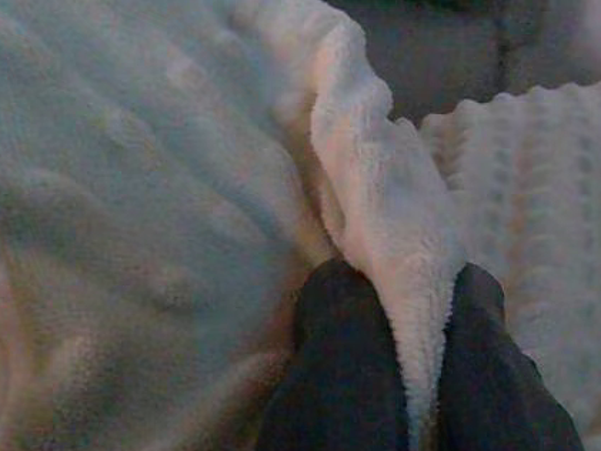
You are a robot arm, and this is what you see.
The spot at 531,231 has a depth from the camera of 5.0 inches.
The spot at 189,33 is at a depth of 4.9 inches.
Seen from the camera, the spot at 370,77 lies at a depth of 4.6 inches.
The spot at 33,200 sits 3.2 inches from the camera.
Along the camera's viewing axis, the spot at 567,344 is 4.0 inches out.
